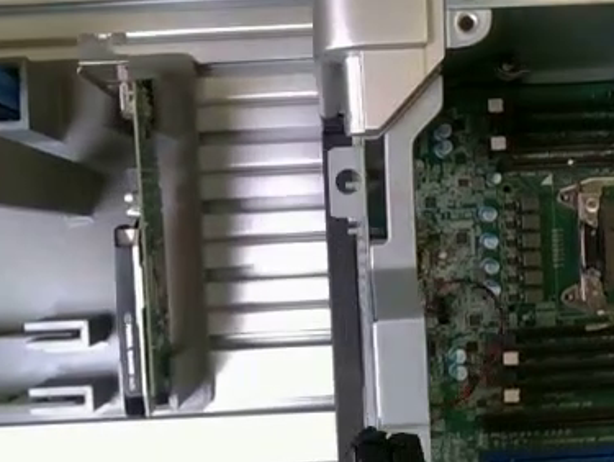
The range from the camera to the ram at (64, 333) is 358 mm.
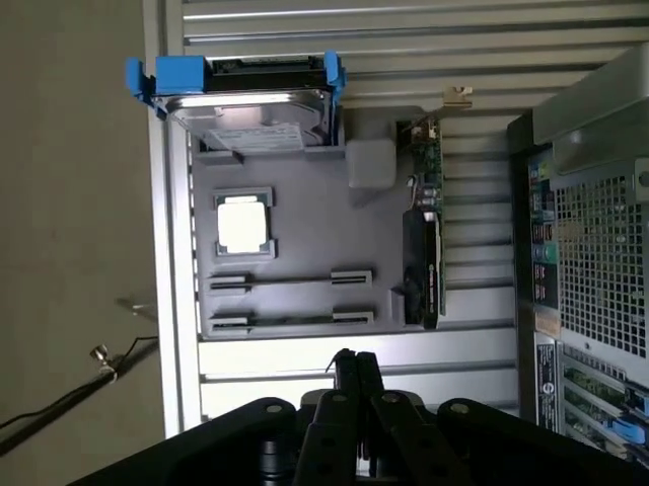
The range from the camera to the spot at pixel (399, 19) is 369 mm.
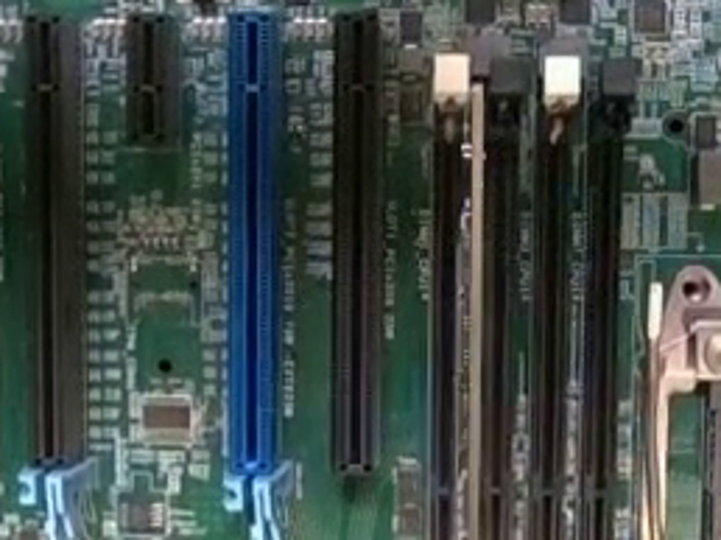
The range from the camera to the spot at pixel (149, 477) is 226 mm.
